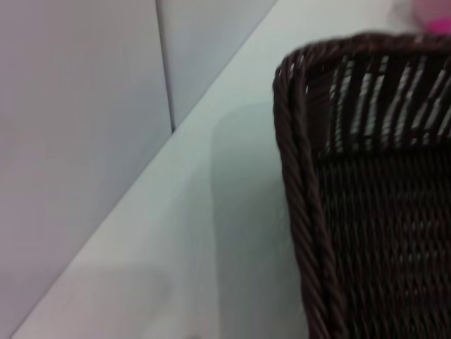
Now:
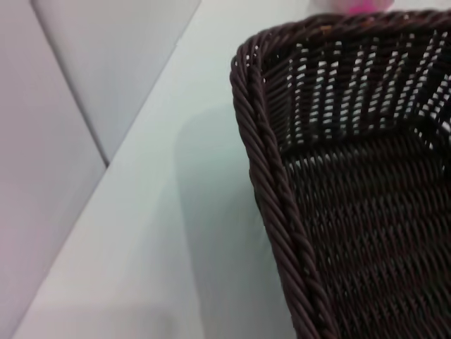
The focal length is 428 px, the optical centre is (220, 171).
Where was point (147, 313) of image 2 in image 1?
[192, 274]
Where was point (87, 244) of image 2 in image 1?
[144, 200]
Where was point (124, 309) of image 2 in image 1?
[171, 267]
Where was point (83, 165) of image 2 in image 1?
[154, 125]
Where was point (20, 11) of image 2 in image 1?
out of view
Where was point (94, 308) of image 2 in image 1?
[143, 261]
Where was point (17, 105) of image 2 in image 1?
[119, 52]
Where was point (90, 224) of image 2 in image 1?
[149, 182]
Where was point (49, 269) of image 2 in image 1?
[107, 217]
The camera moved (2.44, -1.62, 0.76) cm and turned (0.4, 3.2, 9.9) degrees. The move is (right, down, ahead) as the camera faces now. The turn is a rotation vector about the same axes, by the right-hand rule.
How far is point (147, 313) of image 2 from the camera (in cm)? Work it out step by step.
In image 1: (192, 274)
Lens distortion: small
With the camera's turn undone = (192, 274) rotated by (-0.4, -3.2, -9.9) degrees = (186, 283)
Shift in x = 186 − 147 = 39 px
Pixels from centre = 186 − 220 = -34 px
Depth = (focal length × move right − pixels from centre × move ahead) / shift = (428 × 2.44 − (-34) × 0.76) / 39 = (1044.32 − (-25.84)) / 39 = 1070.16 / 39 = 27.4 cm
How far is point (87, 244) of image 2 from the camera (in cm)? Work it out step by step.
In image 1: (144, 200)
Lens distortion: small
With the camera's turn undone = (144, 200) rotated by (-0.4, -3.2, -9.9) degrees = (126, 218)
Shift in x = 126 − 87 = 39 px
Pixels from centre = 126 − 220 = -94 px
Depth = (focal length × move right − pixels from centre × move ahead) / shift = (428 × 2.44 − (-94) × 0.76) / 39 = (1044.32 − (-71.44)) / 39 = 1115.76 / 39 = 28.6 cm
